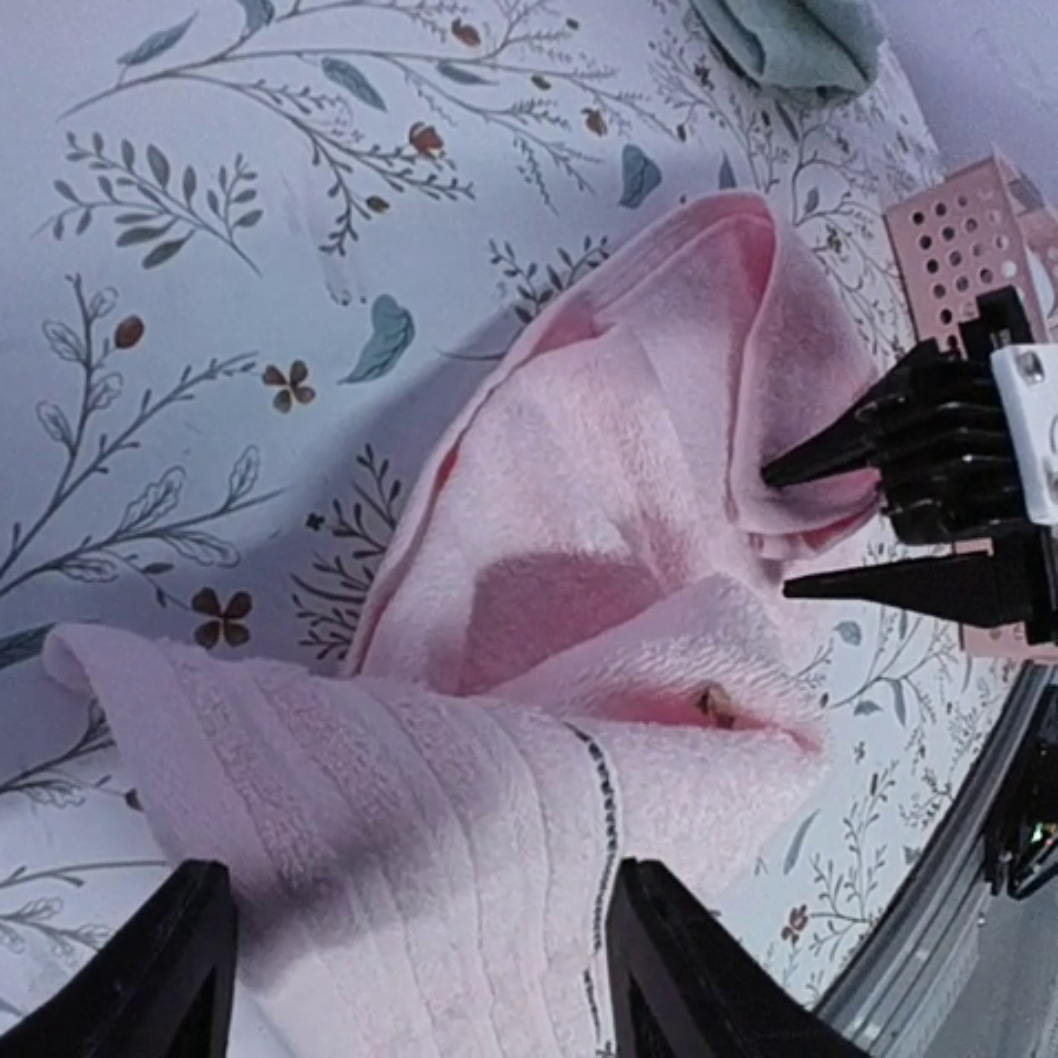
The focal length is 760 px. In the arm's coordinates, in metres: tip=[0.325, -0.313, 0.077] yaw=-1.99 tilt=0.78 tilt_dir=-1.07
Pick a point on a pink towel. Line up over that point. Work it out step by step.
Pink towel: pixel (600, 749)
Spot straight below the gripper: (381, 874)
Offset right in the image ≈ 0.041 m
Offset up in the image ≈ 0.016 m
Image right, in the arm's axes = (cos(yaw), sin(yaw)) = (cos(-1.99), sin(-1.99)) = (-0.407, -0.913)
Image up, in the arm's axes = (-sin(yaw), cos(yaw)) = (0.913, -0.407)
Move = offset right · image right + offset up · image up = 0.041 · (-0.407, -0.913) + 0.016 · (0.913, -0.407) = (-0.002, -0.044) m
Target = tip + move = (0.325, -0.313) + (-0.002, -0.044) = (0.323, -0.357) m
Length of the move = √((-0.002)² + (-0.044)²) = 0.044 m
Lined up to begin with (within 0.02 m)? 0.044 ≥ 0.02, so no
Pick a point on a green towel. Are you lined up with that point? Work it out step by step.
Green towel: pixel (808, 49)
Spot straight below the gripper: (381, 874)
Offset right in the image ≈ 0.228 m
Offset up in the image ≈ 0.296 m
Image right, in the arm's axes = (cos(yaw), sin(yaw)) = (cos(-1.99), sin(-1.99)) = (-0.407, -0.913)
Image up, in the arm's axes = (-sin(yaw), cos(yaw)) = (0.913, -0.407)
Move = offset right · image right + offset up · image up = 0.228 · (-0.407, -0.913) + 0.296 · (0.913, -0.407) = (0.177, -0.329) m
Target = tip + move = (0.325, -0.313) + (0.177, -0.329) = (0.502, -0.642) m
Length of the move = √(0.177² + (-0.329)²) = 0.374 m
Lined up (within 0.02 m)? 0.374 ≥ 0.02, so no
